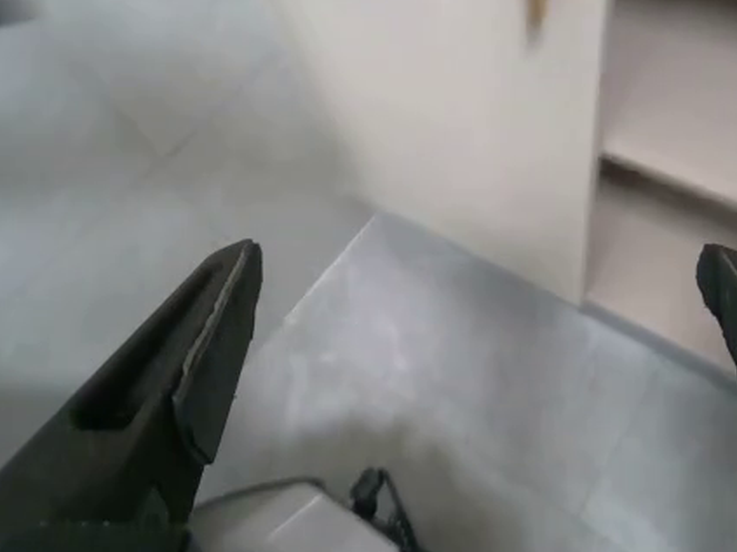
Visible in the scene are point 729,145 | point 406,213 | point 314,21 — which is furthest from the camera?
point 406,213

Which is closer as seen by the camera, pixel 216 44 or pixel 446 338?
pixel 216 44

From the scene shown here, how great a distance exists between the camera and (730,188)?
17.17 inches

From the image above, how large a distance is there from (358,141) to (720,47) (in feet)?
1.508

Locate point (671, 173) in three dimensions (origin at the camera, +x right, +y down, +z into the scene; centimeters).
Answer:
(25.8, -8.8, 45.9)

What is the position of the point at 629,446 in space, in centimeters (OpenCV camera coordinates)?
(35.6, 23.4, 74.2)

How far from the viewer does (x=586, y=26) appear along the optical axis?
0.391m

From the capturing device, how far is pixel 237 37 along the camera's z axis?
0.683 meters

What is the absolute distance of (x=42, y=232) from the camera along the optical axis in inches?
25.55

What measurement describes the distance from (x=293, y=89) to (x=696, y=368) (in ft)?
2.190

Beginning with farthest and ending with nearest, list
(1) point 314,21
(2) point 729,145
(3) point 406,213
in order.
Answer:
(3) point 406,213 > (1) point 314,21 > (2) point 729,145

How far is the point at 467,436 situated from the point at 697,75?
547 mm

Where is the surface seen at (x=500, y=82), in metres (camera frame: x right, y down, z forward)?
(0.119, -0.173, 0.501)

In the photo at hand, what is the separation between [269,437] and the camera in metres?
0.900

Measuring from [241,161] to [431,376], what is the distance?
41.3 centimetres

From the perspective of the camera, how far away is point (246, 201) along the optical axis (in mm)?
819

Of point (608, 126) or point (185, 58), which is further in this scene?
point (185, 58)

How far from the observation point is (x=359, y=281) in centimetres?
99.1

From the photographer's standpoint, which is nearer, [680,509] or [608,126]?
[608,126]

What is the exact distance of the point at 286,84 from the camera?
765mm

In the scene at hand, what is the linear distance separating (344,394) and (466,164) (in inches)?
16.70

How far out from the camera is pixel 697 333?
64.5cm

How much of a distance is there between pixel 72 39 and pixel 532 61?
16.74 inches
